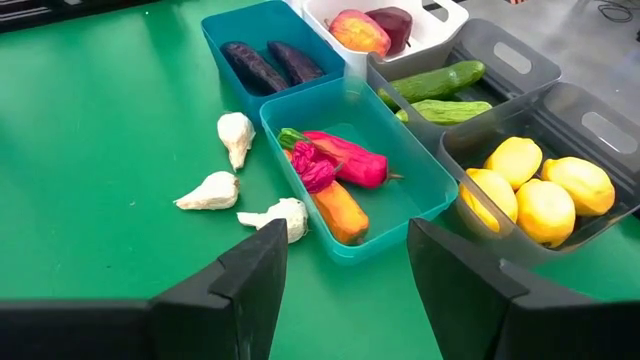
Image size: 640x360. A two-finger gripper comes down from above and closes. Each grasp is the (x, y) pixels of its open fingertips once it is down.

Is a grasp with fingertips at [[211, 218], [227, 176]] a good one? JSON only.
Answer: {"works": true}

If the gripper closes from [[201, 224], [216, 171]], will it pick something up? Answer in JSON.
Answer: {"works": true}

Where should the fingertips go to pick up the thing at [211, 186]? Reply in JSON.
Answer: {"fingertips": [[194, 178], [249, 217]]}

